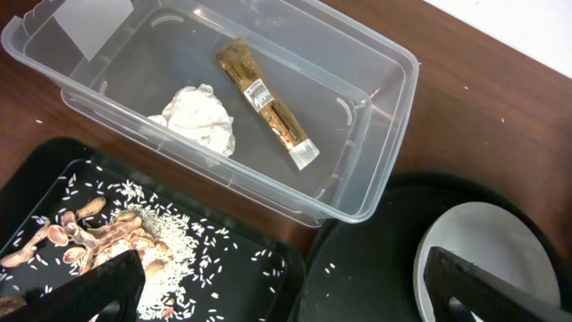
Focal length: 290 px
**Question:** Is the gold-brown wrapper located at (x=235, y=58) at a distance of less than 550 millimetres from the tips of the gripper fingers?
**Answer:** yes

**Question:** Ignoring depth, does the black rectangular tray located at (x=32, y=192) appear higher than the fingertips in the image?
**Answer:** yes

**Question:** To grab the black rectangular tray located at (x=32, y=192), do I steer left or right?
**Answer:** left

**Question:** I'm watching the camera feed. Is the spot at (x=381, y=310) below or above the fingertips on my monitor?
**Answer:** below

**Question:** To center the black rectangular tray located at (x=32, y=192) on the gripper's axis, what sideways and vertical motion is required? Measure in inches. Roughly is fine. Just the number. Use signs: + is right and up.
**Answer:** [-9, -3]

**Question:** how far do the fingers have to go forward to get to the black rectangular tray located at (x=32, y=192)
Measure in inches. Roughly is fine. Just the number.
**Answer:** 6

